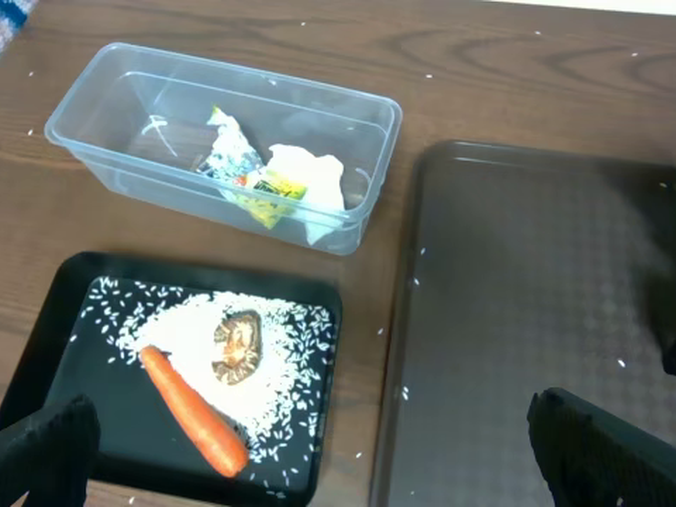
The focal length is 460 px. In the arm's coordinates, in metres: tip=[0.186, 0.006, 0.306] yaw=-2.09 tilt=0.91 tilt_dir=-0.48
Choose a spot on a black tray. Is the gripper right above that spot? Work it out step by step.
Black tray: at (149, 459)
Where the gripper would land: (327, 458)
Gap right in the image ≈ -0.149 m
Gap up in the image ≈ -0.003 m
Image right, in the arm's axes = (cos(yaw), sin(yaw)) = (cos(-2.09), sin(-2.09)) = (-0.496, -0.868)
Image up, in the arm's axes = (-sin(yaw), cos(yaw)) = (0.868, -0.496)
Move = gap right × image right + gap up × image up = -0.149 × (-0.496, -0.868) + (-0.003) × (0.868, -0.496) = (0.071, 0.131) m
Goal = tip + move = (0.186, 0.006) + (0.071, 0.131) = (0.257, 0.137) m
Distance to move = √(0.071² + 0.131²) = 0.149 m
Lined up (within 0.02 m)? 0.149 ≥ 0.02, so no
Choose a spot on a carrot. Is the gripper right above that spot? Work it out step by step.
Carrot: at (213, 435)
Where the gripper would land: (327, 458)
Gap right in the image ≈ -0.090 m
Gap up in the image ≈ 0.015 m
Image right, in the arm's axes = (cos(yaw), sin(yaw)) = (cos(-2.09), sin(-2.09)) = (-0.496, -0.868)
Image up, in the arm's axes = (-sin(yaw), cos(yaw)) = (0.868, -0.496)
Move = gap right × image right + gap up × image up = -0.090 × (-0.496, -0.868) + 0.015 × (0.868, -0.496) = (0.058, 0.071) m
Goal = tip + move = (0.186, 0.006) + (0.058, 0.071) = (0.244, 0.077) m
Distance to move = √(0.058² + 0.071²) = 0.092 m
Lined up (within 0.02 m)? 0.092 ≥ 0.02, so no
